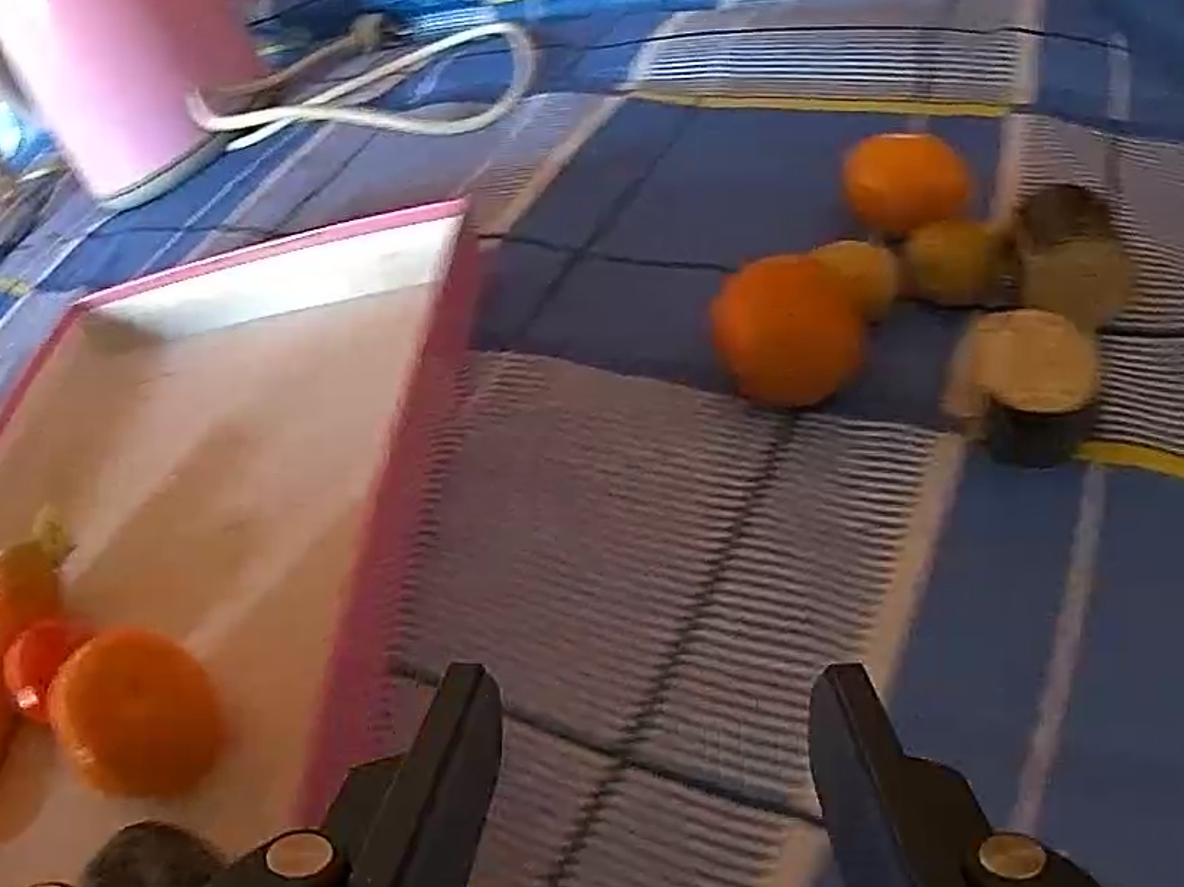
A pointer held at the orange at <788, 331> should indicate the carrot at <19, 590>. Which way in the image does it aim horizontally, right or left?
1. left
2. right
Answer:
1.
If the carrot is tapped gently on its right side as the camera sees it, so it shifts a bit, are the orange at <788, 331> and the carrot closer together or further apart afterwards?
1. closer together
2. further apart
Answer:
2.
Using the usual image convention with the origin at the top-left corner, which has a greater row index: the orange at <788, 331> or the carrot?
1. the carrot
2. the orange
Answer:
1.
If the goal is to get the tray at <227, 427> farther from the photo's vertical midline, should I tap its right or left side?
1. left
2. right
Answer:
2.
